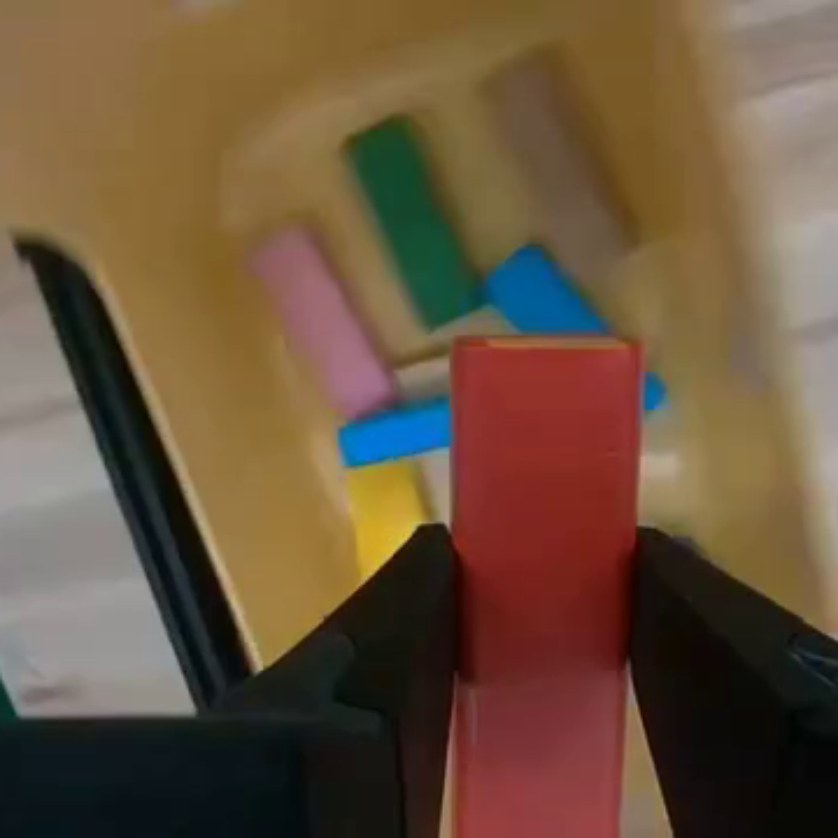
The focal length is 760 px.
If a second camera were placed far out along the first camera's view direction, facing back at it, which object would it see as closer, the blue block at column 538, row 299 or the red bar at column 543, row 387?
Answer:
the blue block
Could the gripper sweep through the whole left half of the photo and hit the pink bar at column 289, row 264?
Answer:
yes
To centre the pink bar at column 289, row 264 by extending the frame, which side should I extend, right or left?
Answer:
left
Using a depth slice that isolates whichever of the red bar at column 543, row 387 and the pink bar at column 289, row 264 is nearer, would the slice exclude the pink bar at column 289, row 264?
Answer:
yes
